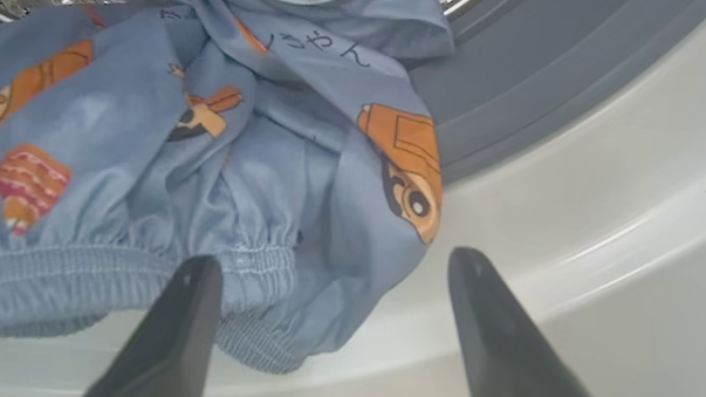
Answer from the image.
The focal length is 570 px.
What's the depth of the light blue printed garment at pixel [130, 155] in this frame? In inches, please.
5.8 in or so.
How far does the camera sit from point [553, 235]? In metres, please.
The depth is 0.234 m.
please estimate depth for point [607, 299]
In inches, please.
Its depth is about 9.6 in.
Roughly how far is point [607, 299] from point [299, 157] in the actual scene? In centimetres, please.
Best guess: 15.2 cm.
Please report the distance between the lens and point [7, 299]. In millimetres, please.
Somewhere near 129 mm.
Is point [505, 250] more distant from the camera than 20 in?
No
